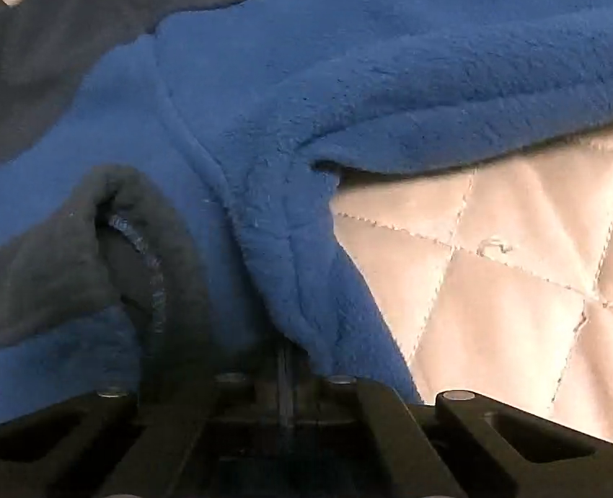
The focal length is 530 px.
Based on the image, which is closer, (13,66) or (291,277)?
(291,277)

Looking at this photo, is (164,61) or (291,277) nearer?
(291,277)

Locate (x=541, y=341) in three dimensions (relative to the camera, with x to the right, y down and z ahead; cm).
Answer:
(6.5, 2.6, 13.7)

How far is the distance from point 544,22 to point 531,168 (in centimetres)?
4.7

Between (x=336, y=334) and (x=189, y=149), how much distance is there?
84 millimetres

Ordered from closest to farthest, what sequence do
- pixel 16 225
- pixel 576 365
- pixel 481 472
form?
pixel 481 472, pixel 576 365, pixel 16 225

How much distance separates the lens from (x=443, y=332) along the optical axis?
0.15 metres

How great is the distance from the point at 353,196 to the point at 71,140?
0.14m

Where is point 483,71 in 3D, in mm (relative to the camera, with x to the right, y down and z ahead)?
(44, -43, 123)

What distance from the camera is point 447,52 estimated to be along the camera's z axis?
0.405ft

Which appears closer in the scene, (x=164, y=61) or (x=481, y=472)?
(x=481, y=472)

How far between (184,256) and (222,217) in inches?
0.63

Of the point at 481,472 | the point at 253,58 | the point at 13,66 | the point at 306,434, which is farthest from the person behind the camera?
the point at 13,66

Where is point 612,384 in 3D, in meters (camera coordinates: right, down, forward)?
(0.083, 0.037, 0.125)

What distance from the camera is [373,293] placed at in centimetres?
15.6

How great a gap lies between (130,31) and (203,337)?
0.549 feet

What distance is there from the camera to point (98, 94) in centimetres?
22.8

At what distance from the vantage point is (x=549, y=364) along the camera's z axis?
0.13 m

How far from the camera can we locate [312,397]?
10.5 centimetres

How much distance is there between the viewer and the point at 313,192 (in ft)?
0.48

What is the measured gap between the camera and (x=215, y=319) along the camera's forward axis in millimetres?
143

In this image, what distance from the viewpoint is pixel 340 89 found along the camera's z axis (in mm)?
131
